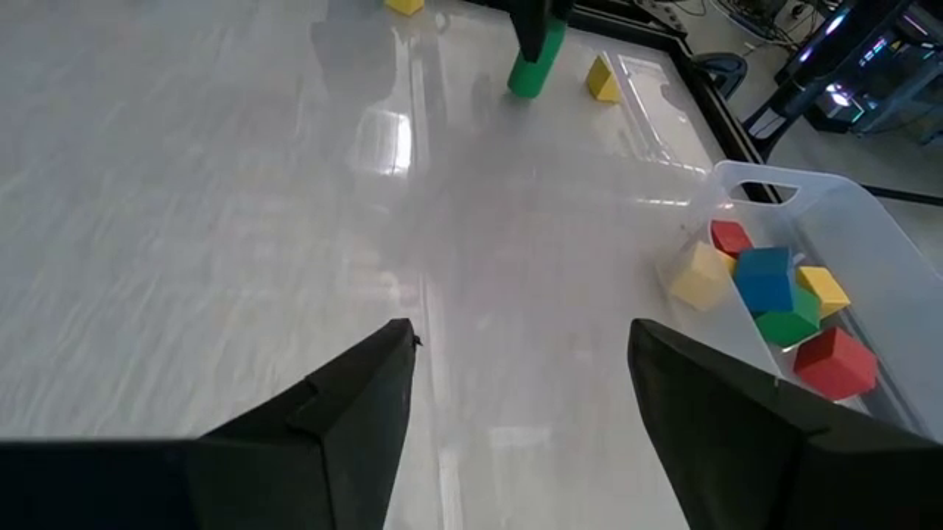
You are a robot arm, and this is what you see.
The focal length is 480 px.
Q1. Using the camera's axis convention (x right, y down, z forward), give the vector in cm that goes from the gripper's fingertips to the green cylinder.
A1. (4.3, -18.5, 29.3)

